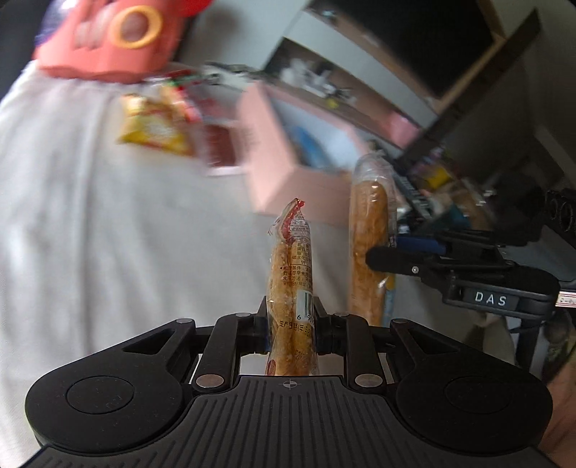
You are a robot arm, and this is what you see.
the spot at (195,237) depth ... 8.7 in.
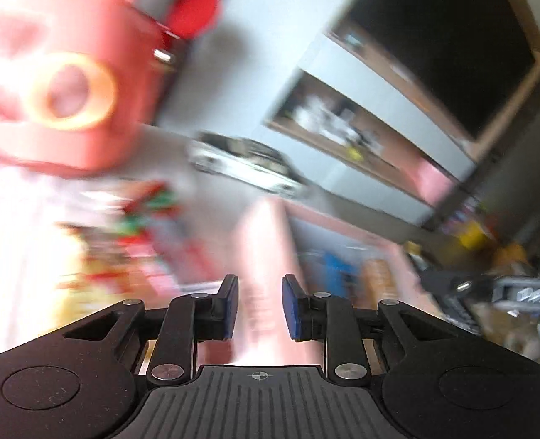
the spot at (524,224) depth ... 130.5 in.
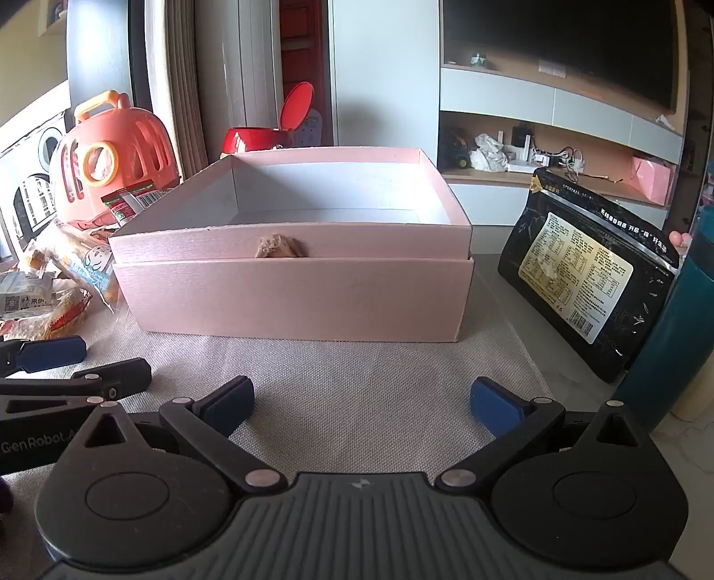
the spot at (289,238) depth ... 5.7 in.
